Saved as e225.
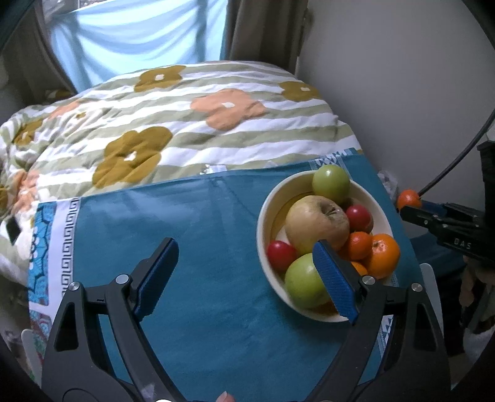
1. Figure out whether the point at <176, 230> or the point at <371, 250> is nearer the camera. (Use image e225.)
the point at <371, 250>
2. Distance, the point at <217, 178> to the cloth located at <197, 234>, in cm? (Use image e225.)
8.7 cm
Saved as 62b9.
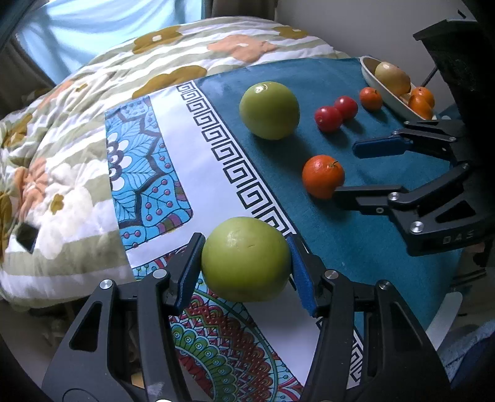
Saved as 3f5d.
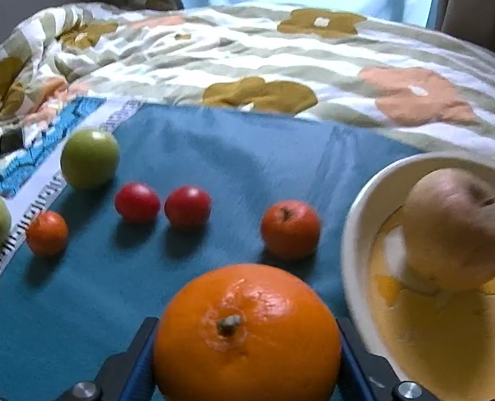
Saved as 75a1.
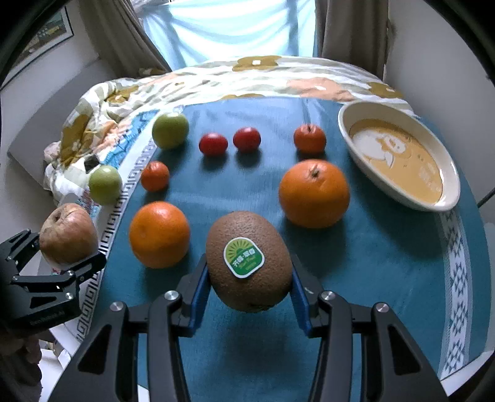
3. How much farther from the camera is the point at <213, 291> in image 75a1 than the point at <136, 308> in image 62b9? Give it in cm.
8.7 cm
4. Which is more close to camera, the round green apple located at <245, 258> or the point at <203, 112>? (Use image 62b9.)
the round green apple located at <245, 258>
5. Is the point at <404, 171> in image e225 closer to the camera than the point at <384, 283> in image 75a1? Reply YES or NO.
NO
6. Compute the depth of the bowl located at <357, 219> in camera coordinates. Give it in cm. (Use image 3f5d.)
18.5 cm
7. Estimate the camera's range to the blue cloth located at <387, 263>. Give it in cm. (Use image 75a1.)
13.6 cm
